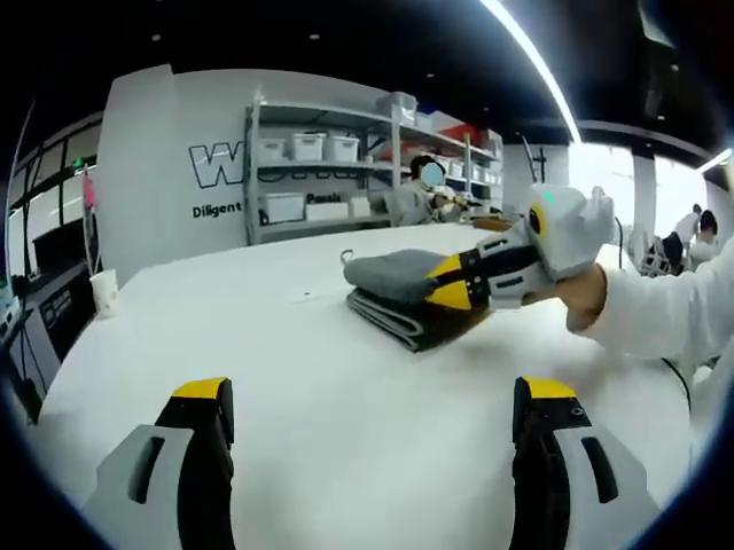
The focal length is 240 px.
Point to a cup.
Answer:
[104, 293]

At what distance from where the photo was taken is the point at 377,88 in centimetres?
278.0

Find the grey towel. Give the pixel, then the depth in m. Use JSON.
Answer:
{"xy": [396, 293], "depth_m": 0.268}

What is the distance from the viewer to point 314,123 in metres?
2.31

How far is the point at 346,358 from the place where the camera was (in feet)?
0.79

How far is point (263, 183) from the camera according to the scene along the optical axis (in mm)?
2266

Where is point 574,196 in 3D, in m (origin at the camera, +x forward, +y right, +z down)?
(0.140, 0.165, -0.064)

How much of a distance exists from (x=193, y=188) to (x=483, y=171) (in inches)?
164.14

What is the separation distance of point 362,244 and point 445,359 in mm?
644

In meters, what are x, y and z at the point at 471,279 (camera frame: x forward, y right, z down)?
(0.221, 0.096, 0.004)

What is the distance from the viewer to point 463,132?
13.464 feet

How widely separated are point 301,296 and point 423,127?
311.0 cm

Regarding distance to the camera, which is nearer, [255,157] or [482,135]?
[255,157]

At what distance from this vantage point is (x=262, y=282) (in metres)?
0.47

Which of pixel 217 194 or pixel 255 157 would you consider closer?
pixel 255 157

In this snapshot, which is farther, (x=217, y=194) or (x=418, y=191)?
(x=217, y=194)

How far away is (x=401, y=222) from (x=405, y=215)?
2.44 inches

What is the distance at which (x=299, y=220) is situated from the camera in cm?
221.5

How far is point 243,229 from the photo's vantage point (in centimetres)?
226.3

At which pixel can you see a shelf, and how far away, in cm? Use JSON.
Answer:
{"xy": [333, 172], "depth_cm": 272.3}
